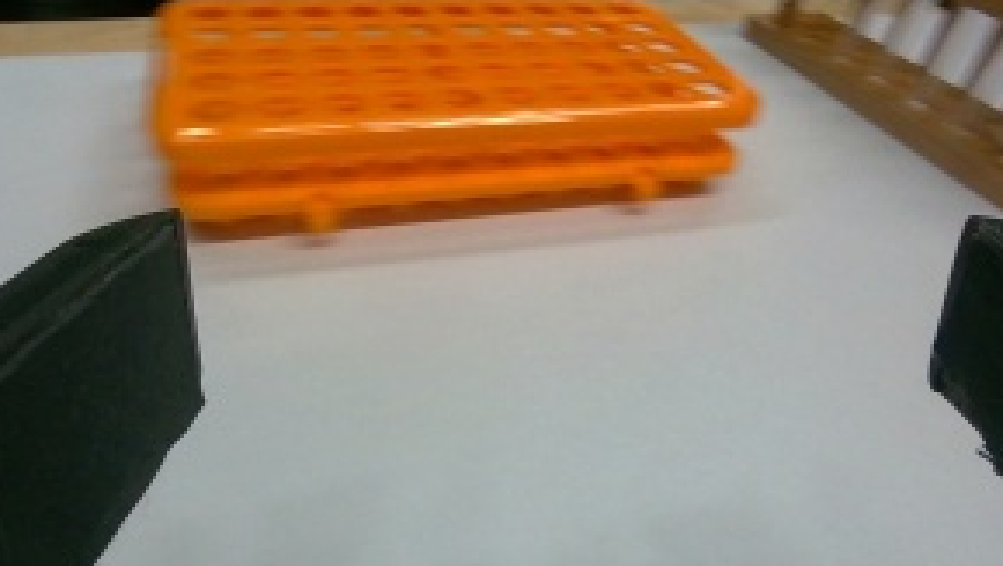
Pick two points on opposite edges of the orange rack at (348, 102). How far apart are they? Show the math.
Real size ~ 23.5 cm
Edges: (154, 114), (751, 114)
Apparent size = 751 - 154 = 597 px
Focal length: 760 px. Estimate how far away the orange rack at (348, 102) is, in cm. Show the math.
Depth = focal length * real size / apparent size = 760 * 23.5 / 597 = 29.9 cm
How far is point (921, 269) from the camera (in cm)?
31.7
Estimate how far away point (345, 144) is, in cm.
27.1
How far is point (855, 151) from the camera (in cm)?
39.8
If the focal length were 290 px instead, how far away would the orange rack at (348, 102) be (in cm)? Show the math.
Depth = focal length * real size / apparent size = 290 * 23.5 / 597 = 11.4 cm
